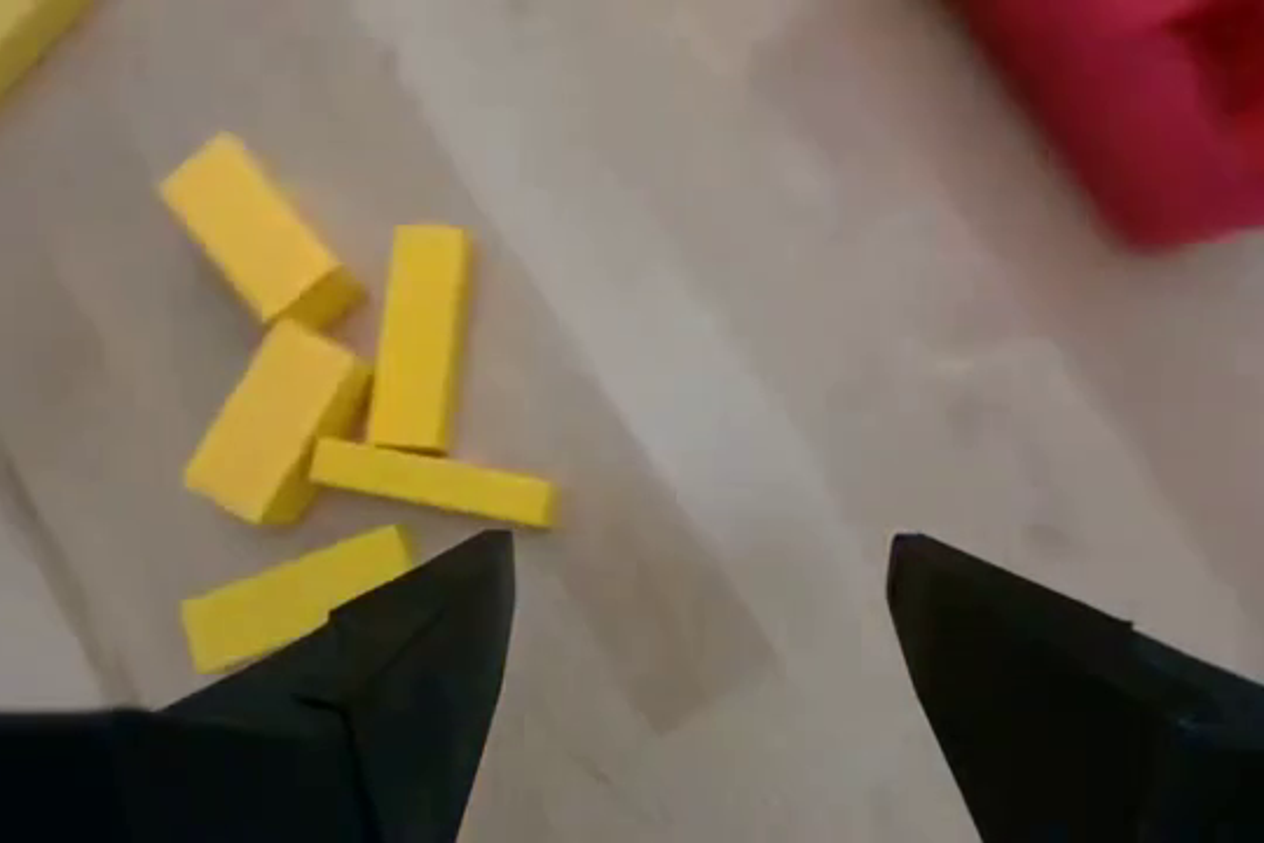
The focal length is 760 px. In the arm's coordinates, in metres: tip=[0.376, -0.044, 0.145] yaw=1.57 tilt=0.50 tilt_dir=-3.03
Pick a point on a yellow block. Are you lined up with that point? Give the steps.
Yellow block: at (291, 279)
Spot straight below the gripper: (698, 540)
Gap right in the picture ≈ -0.129 m
Gap up in the picture ≈ 0.082 m
Picture right, in the arm's axes = (cos(yaw), sin(yaw)) = (cos(1.57), sin(1.57)) = (0.001, 1.000)
Picture up, in the arm's axes = (-sin(yaw), cos(yaw)) = (-1.000, 0.001)
Move = gap right × picture right + gap up × picture up = -0.129 × (0.001, 1.000) + 0.082 × (-1.000, 0.001) = (-0.082, -0.129) m
Target = tip + move = (0.376, -0.044) + (-0.082, -0.129) = (0.294, -0.173) m
Distance to move = √((-0.082)² + (-0.129)²) = 0.153 m
Lined up (within 0.02 m)? 0.153 ≥ 0.02, so no
